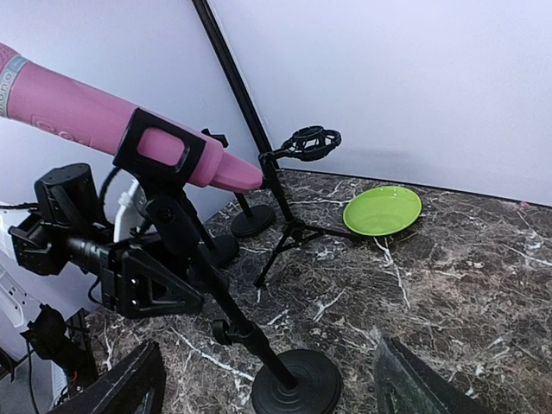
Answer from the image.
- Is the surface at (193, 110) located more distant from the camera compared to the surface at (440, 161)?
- Yep
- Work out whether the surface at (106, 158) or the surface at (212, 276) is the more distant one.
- The surface at (106, 158)
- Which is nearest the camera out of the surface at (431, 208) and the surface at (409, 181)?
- The surface at (431, 208)
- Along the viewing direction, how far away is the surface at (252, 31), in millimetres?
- 679 millimeters
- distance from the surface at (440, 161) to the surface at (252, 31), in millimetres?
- 555 millimeters
